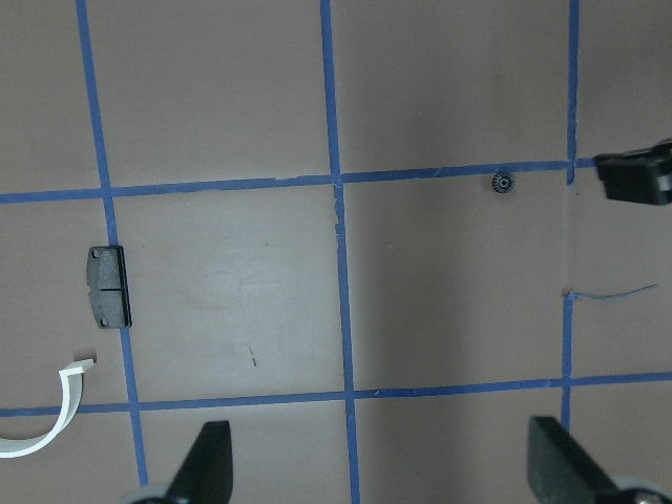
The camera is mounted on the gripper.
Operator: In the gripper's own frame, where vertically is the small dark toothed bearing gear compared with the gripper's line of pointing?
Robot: Up by 9.3 cm
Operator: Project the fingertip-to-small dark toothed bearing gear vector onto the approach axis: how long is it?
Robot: 35.2 cm
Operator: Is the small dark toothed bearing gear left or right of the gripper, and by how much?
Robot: Right by 15.2 cm
